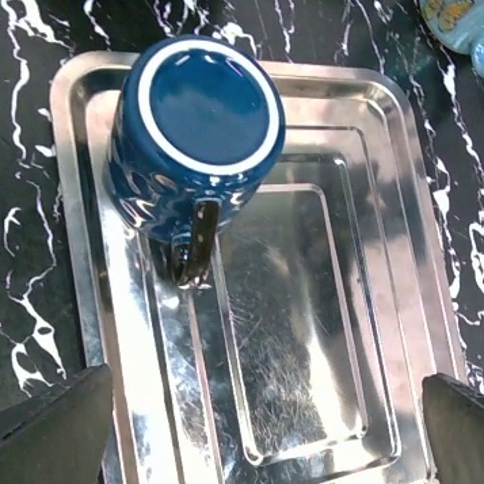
Using a depth slice that isolates whichever of the light blue mug at (x=469, y=16) and the blue-glazed cup at (x=198, y=129) is nearer, would the slice contain the blue-glazed cup at (x=198, y=129)?
Answer: Yes.
If you were aiming the camera, would you swing it left or right to put the light blue mug at (x=469, y=16) dead centre?
Answer: Right.
If I drag the light blue mug at (x=469, y=16) straight away from the blue-glazed cup at (x=198, y=129), which way does it move in the image, right or left?
Answer: Right.
